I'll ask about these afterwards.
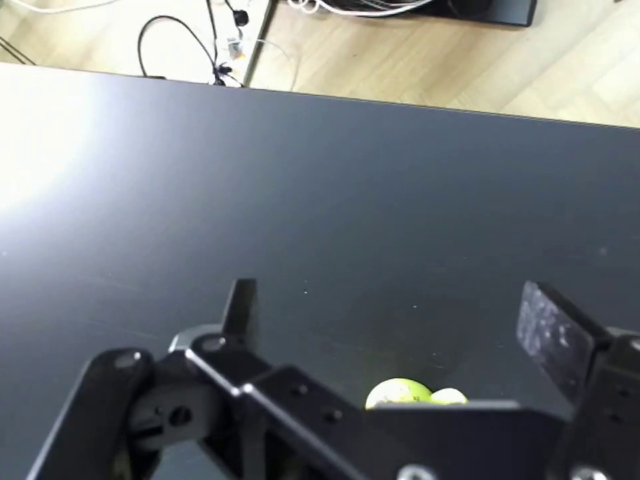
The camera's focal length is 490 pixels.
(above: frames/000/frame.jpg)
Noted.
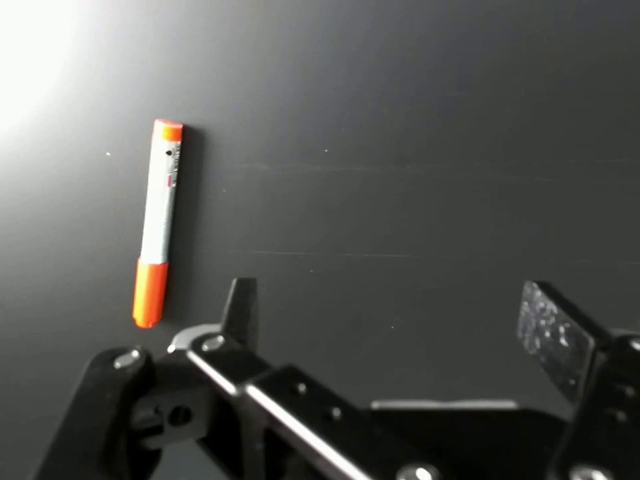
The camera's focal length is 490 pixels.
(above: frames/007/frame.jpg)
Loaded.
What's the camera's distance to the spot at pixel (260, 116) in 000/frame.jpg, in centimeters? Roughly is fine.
about 51cm
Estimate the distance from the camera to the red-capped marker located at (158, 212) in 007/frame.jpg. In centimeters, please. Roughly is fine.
about 31cm
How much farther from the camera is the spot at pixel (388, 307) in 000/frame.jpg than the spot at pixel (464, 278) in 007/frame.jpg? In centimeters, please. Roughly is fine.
21cm
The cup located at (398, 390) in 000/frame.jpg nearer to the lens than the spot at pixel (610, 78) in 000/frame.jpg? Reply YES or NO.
YES
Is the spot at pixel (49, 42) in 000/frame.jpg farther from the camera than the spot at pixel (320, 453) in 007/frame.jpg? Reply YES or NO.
YES
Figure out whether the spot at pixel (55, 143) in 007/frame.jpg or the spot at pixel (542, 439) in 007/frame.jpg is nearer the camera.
the spot at pixel (542, 439) in 007/frame.jpg
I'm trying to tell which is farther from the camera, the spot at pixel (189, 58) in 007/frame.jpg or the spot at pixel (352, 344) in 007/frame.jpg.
the spot at pixel (352, 344) in 007/frame.jpg
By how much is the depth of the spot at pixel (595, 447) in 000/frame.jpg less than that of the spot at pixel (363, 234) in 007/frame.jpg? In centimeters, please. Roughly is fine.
25cm
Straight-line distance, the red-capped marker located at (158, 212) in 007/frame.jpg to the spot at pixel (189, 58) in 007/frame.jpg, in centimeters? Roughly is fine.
about 10cm
